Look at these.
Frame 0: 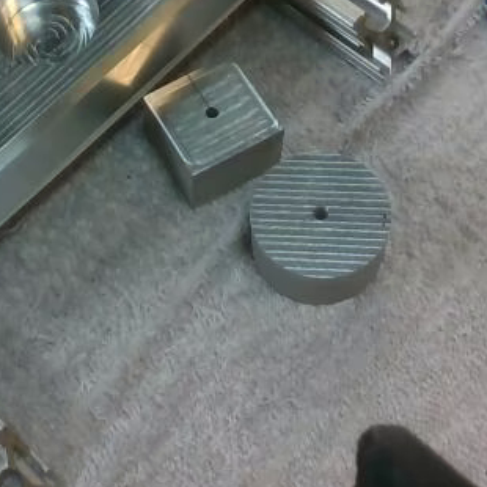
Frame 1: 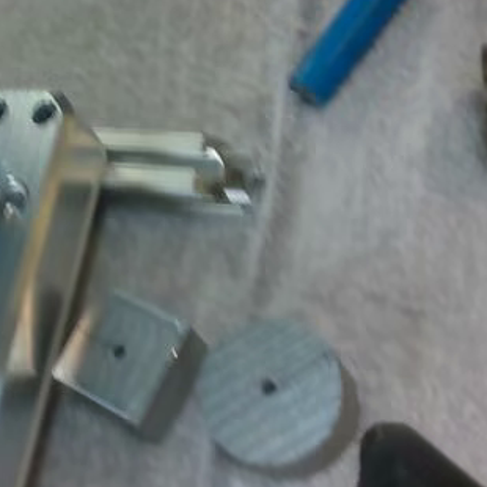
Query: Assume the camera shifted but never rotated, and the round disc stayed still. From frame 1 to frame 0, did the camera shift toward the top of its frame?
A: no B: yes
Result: A
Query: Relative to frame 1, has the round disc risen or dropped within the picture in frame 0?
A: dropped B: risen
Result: B
